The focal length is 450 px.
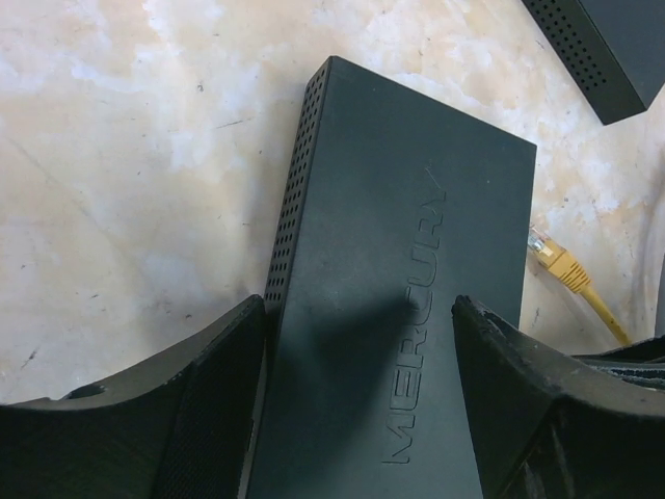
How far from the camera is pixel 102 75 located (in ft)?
0.493

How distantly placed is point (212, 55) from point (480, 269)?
0.127 meters

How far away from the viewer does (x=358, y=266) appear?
0.150 meters

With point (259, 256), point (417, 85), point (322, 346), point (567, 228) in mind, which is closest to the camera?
point (322, 346)

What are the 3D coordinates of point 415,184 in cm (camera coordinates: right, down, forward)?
(3.0, -2.3, 16.1)

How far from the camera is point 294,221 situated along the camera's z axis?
148mm

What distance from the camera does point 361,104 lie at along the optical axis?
155 mm

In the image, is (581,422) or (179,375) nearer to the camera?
(581,422)

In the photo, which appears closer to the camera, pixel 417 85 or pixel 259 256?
pixel 259 256

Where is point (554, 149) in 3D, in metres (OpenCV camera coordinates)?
(0.118, -0.053, 0.230)

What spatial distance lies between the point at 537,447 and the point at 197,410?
64 mm

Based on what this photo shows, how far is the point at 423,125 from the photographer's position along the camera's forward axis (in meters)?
0.164

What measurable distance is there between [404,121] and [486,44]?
3.69 inches

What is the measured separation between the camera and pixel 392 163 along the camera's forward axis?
6.22 inches

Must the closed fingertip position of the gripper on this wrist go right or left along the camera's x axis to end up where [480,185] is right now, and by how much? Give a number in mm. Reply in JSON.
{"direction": "right", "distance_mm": 48}

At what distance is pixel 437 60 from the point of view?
0.672ft

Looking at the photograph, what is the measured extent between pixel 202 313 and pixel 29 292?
50 mm

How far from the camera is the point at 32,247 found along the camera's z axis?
139mm

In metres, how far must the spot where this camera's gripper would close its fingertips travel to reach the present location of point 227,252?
0.051

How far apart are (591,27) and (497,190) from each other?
4.57 inches

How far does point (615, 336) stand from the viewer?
0.224 m

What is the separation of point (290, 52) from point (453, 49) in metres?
0.082

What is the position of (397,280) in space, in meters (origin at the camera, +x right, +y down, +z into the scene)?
(0.023, 0.011, 0.155)

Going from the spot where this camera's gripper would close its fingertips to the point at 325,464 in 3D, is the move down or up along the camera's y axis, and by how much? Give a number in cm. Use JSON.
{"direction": "down", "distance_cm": 4.7}

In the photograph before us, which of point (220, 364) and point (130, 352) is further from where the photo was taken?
point (130, 352)

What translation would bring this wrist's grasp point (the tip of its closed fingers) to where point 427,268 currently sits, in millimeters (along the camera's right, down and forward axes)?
(25, -12, 11)

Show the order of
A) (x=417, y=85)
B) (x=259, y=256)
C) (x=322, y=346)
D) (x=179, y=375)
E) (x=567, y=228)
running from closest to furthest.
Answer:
1. (x=179, y=375)
2. (x=322, y=346)
3. (x=259, y=256)
4. (x=417, y=85)
5. (x=567, y=228)
